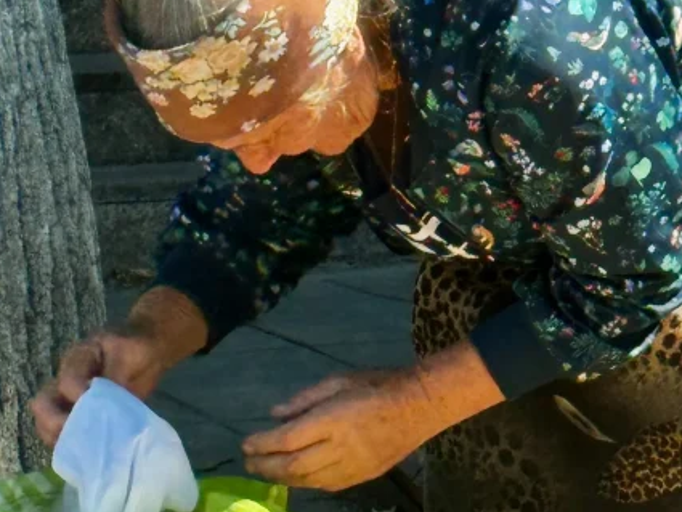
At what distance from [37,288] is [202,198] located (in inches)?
16.1

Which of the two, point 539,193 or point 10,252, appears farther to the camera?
point 10,252

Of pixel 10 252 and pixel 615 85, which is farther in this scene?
pixel 10 252

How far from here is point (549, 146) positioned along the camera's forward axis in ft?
7.56

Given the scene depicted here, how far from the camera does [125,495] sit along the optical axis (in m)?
2.61

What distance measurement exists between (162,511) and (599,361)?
0.61 meters

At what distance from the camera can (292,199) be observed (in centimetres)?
287

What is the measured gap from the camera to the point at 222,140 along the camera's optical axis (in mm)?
2361

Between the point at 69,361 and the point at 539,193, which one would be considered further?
the point at 69,361

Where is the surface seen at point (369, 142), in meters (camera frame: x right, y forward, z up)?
(0.03, 2.55, 0.14)

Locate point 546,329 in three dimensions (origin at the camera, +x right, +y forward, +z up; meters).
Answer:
(0.24, 2.47, -0.09)

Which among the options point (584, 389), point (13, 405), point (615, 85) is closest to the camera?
point (615, 85)

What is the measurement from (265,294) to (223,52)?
763 mm

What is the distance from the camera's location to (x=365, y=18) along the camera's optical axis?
2357 mm

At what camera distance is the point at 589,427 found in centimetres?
272

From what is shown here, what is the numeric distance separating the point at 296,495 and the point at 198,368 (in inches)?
42.6

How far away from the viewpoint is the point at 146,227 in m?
6.87

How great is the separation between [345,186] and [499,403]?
1.16 feet

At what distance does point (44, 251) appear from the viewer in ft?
10.5

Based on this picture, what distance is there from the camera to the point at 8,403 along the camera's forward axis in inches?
125

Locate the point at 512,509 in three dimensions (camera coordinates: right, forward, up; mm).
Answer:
(228, 2826, -336)

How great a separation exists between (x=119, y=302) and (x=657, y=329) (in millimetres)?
4035

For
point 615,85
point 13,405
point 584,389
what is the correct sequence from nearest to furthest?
point 615,85
point 584,389
point 13,405
